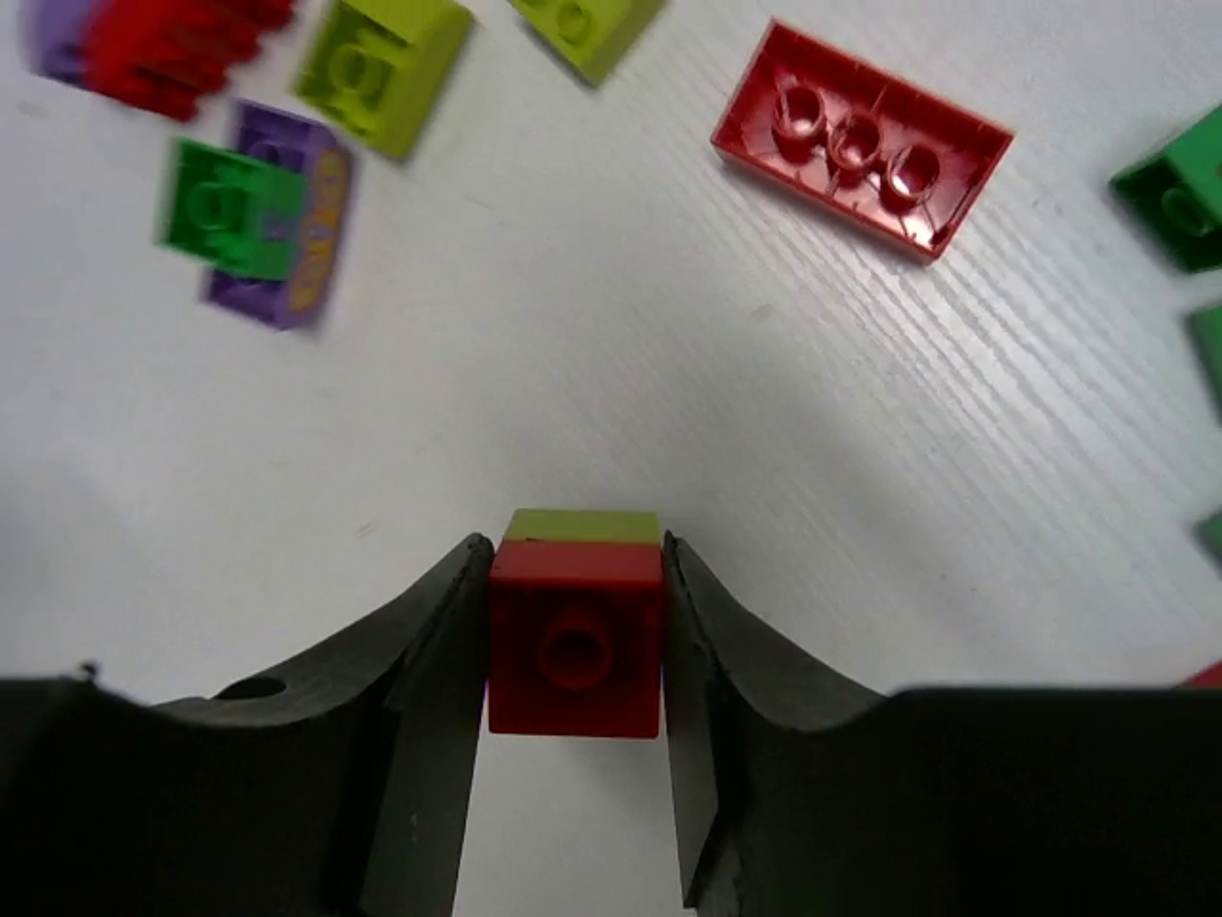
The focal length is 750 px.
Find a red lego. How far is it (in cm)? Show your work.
Pixel: (829, 125)
Endpoints: (742, 82), (974, 198)
Apparent size = √((974 − 742)² + (198 − 82)²) = 259 px
Physical size ≈ 6.2 cm
Distance from the camera = focal length × physical size ÷ apparent size = 750 × 6.2 ÷ 259 = 18.0 cm
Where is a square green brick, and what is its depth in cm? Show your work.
Pixel: (235, 209)
Endpoints: (169, 195), (293, 231)
Apparent size = √((293 − 169)² + (231 − 195)²) = 129 px
Physical size ≈ 3.6 cm
Distance from the camera = focal length × physical size ÷ apparent size = 750 × 3.6 ÷ 129 = 20.9 cm
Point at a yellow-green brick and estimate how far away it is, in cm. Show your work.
Pixel: (531, 524)
Endpoints: (511, 524), (659, 529)
Apparent size = √((659 − 511)² + (529 − 524)²) = 148 px
Physical size ≈ 3.1 cm
Distance from the camera = focal length × physical size ÷ apparent size = 750 × 3.1 ÷ 148 = 15.7 cm
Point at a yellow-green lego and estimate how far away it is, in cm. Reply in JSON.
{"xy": [384, 56], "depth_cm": 21.2}
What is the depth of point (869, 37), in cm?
19.3
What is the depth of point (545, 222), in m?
0.225
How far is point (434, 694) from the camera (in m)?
0.093
